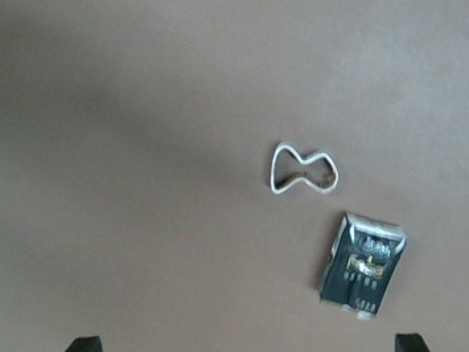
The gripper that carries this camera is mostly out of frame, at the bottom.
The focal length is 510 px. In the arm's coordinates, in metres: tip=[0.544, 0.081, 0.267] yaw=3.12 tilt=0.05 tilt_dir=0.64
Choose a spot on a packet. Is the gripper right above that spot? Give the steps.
Packet: pixel (361, 264)
Going straight down, the gripper lands at: (281, 182)
Gap right in the picture ≈ 0.065 m
Gap up in the picture ≈ -0.063 m
Picture right, in the arm's axes = (cos(yaw), sin(yaw)) = (cos(3.12), sin(3.12)) = (-1.000, 0.022)
Picture up, in the arm's axes = (-sin(yaw), cos(yaw)) = (-0.022, -1.000)
Move = gap right × picture right + gap up × picture up = 0.065 × (-1.000, 0.022) + (-0.063) × (-0.022, -1.000) = (-0.064, 0.064) m
Target = tip + move = (0.544, 0.081) + (-0.064, 0.064) = (0.480, 0.145) m
Length of the move = √((-0.064)² + 0.064²) = 0.091 m
Lined up (within 0.02 m)? 0.091 ≥ 0.02, so no
